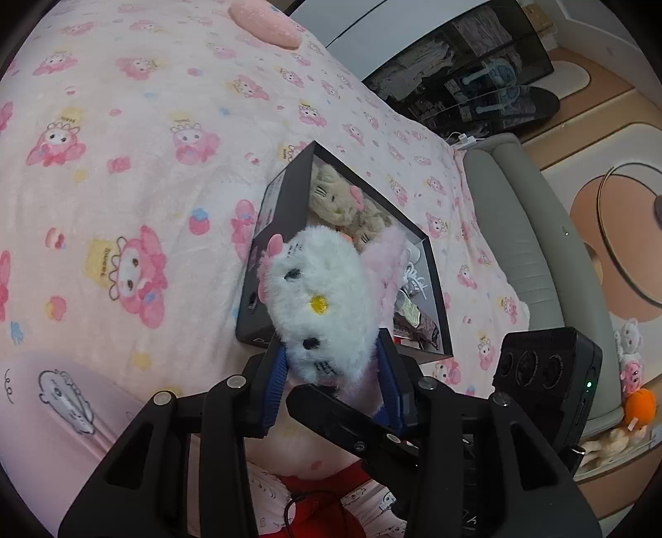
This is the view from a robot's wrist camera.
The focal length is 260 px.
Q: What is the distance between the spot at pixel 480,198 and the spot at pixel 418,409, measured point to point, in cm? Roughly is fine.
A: 124 cm
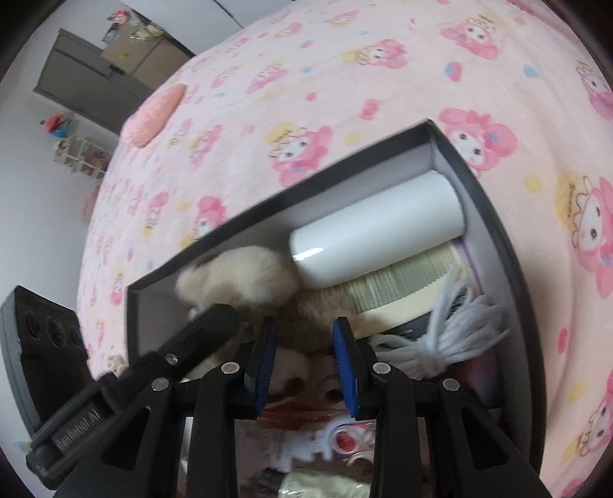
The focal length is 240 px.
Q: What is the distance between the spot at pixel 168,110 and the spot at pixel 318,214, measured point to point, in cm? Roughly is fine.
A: 70 cm
